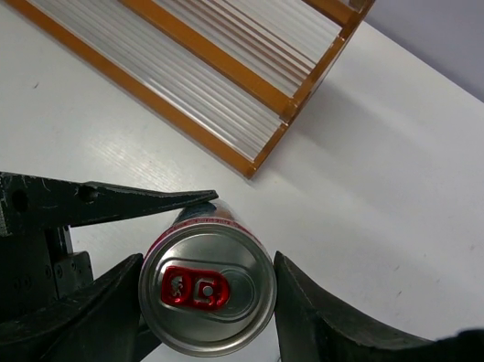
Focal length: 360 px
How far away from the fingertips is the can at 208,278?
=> It measures 21 mm.
